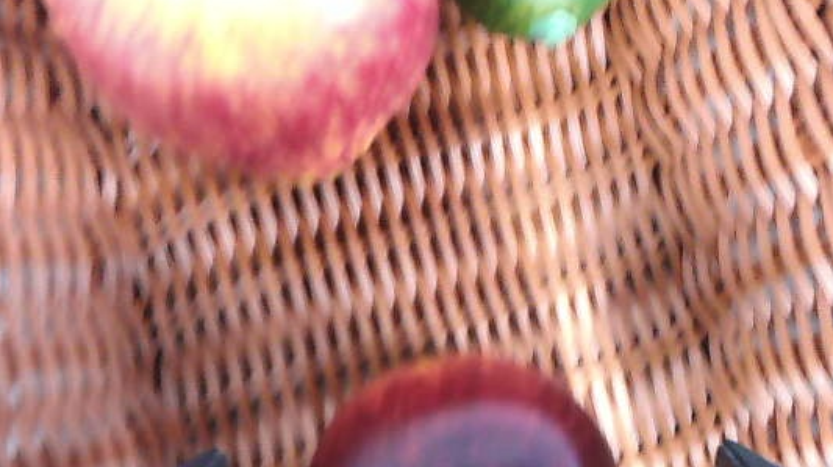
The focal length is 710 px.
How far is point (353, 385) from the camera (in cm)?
16.9
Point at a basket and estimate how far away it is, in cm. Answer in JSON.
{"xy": [689, 208], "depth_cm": 17.2}
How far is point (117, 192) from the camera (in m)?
0.169
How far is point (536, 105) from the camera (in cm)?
17.9
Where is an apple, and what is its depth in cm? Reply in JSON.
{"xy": [255, 42], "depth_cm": 11.3}
